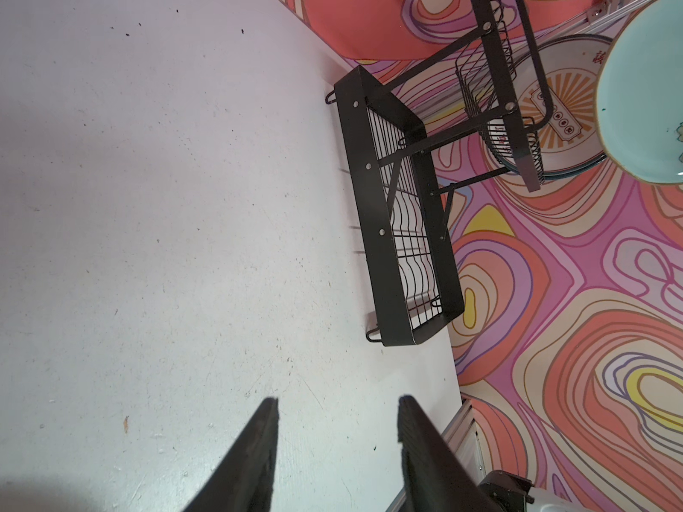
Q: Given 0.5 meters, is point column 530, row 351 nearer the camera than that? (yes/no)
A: no
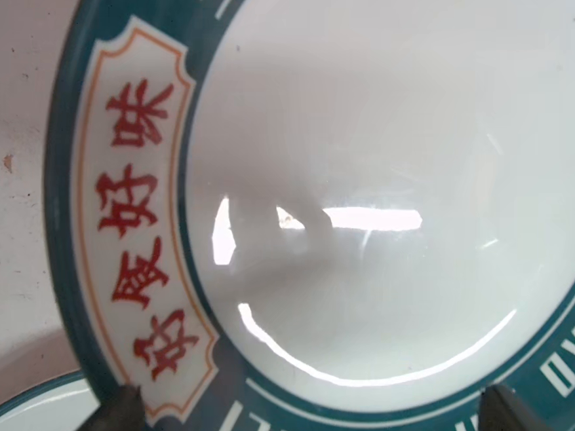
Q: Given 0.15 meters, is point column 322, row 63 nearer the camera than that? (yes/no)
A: yes
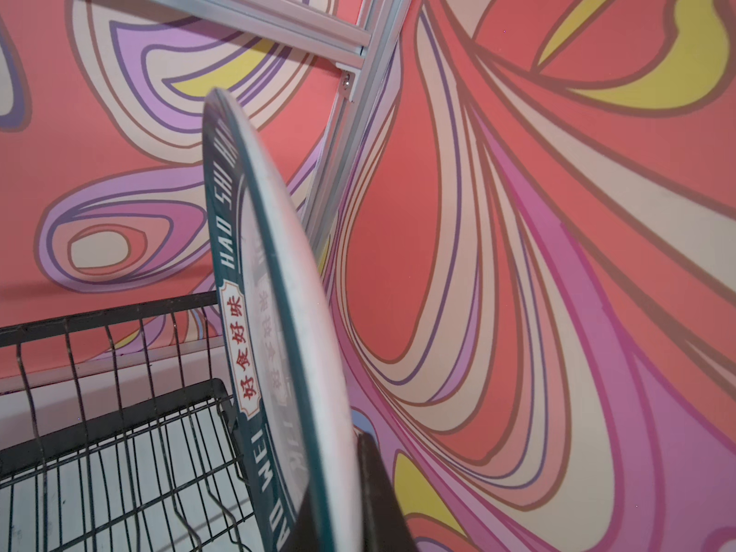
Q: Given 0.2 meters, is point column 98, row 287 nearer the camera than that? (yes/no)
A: no
